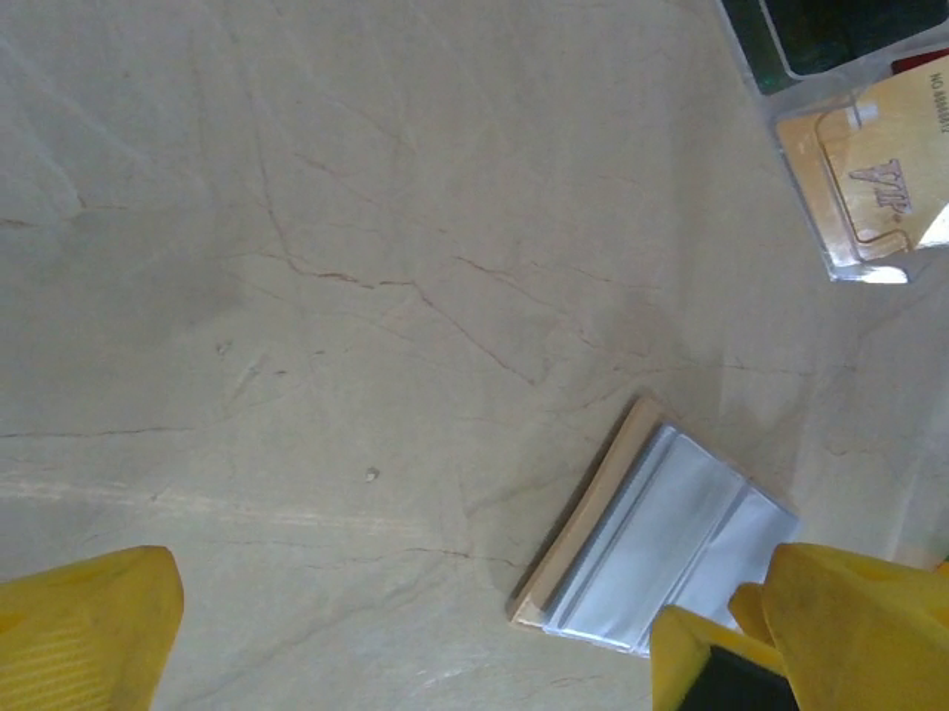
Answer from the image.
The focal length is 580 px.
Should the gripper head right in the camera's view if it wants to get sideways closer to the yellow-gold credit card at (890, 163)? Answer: yes
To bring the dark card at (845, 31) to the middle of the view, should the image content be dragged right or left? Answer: left
